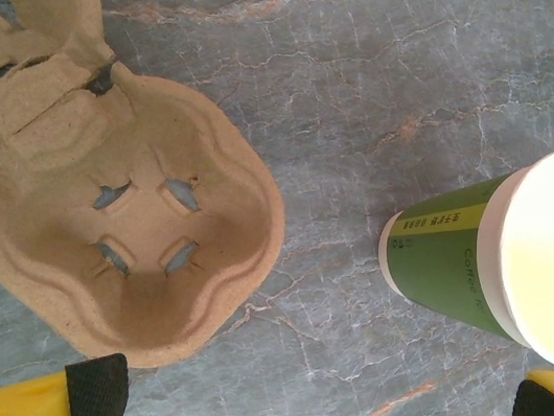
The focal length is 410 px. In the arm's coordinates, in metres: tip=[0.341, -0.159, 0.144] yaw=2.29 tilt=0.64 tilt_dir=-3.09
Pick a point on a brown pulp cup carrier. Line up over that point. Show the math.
Brown pulp cup carrier: pixel (131, 224)
Where the gripper would land: (227, 326)
Error right in the picture ≈ -0.038 m
Error up in the picture ≈ 0.046 m
Picture right, in the arm's axes = (cos(yaw), sin(yaw)) = (cos(2.29), sin(2.29)) = (-0.659, 0.752)
Picture up, in the arm's axes = (-sin(yaw), cos(yaw)) = (-0.752, -0.659)
Move = error right · picture right + error up · picture up = -0.038 · (-0.659, 0.752) + 0.046 · (-0.752, -0.659) = (-0.010, -0.059) m
Target = tip + move = (0.341, -0.159) + (-0.010, -0.059) = (0.331, -0.218) m
Length of the move = √((-0.010)² + (-0.059)²) = 0.060 m
Lined up before the move (within 0.02 m)? 0.060 ≥ 0.02, so no
